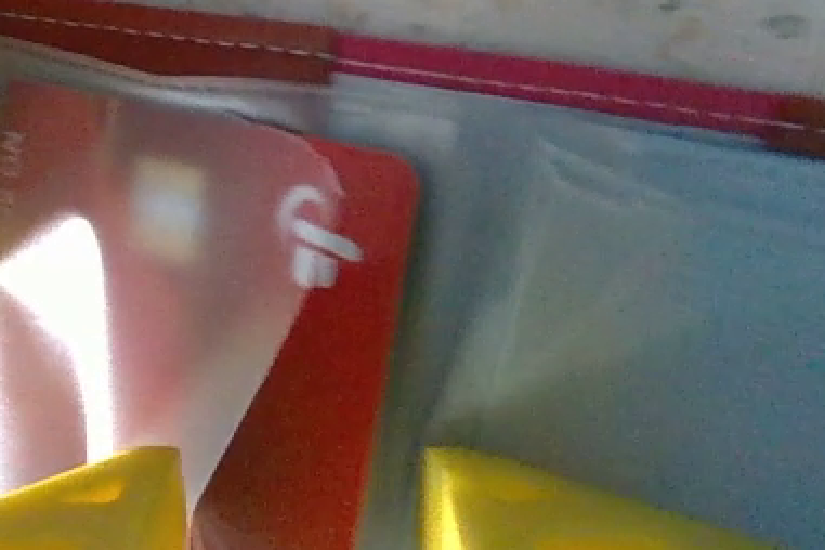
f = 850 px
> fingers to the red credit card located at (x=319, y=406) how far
1cm
